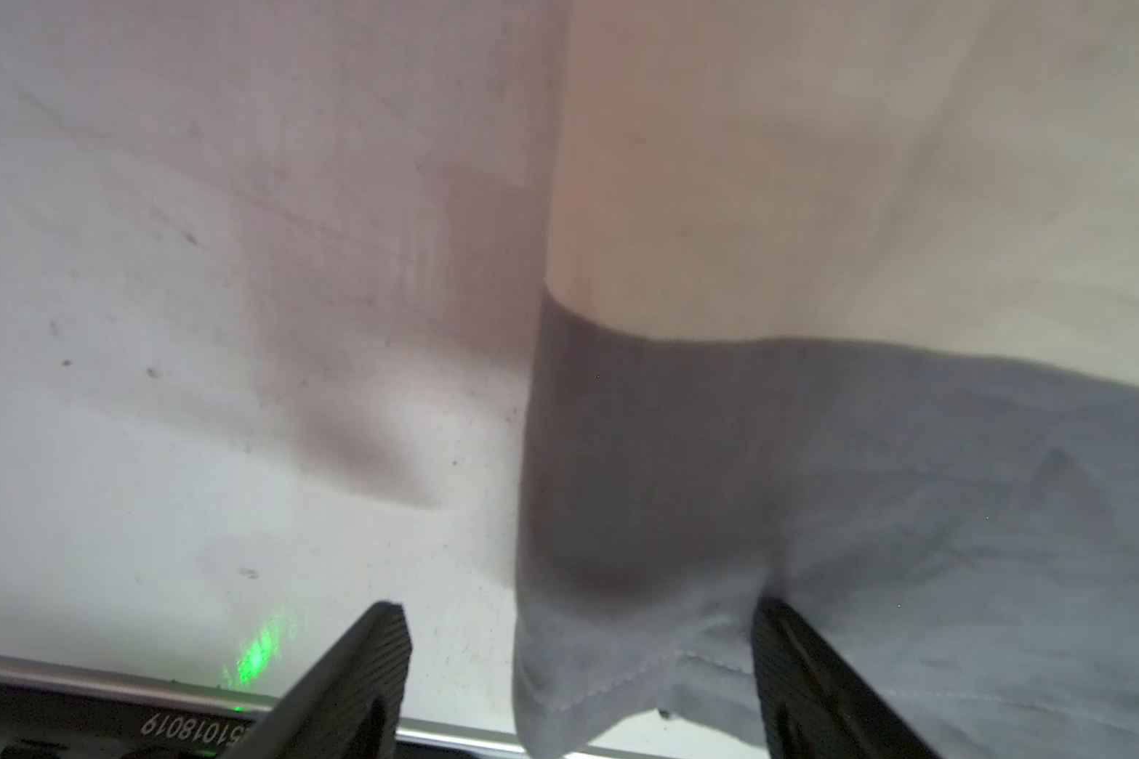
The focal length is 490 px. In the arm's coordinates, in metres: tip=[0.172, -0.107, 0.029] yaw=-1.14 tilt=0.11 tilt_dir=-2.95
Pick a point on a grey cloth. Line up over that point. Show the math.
Grey cloth: pixel (1058, 514)
Spot straight below the gripper: (578, 537)
Error right in the picture ≈ 0.078 m
Error up in the picture ≈ 0.031 m
Picture right, in the arm's axes = (cos(yaw), sin(yaw)) = (cos(-1.14), sin(-1.14)) = (0.418, -0.909)
Picture up, in the arm's axes = (-sin(yaw), cos(yaw)) = (0.909, 0.418)
Move = error right * picture right + error up * picture up = 0.078 * (0.418, -0.909) + 0.031 * (0.909, 0.418) = (0.061, -0.058) m
Goal = tip + move = (0.172, -0.107) + (0.061, -0.058) = (0.233, -0.165) m
Length of the move = sqrt(0.061^2 + (-0.058)^2) = 0.084 m
Lined up before the move (within 0.02 m)? 0.084 >= 0.02, so no
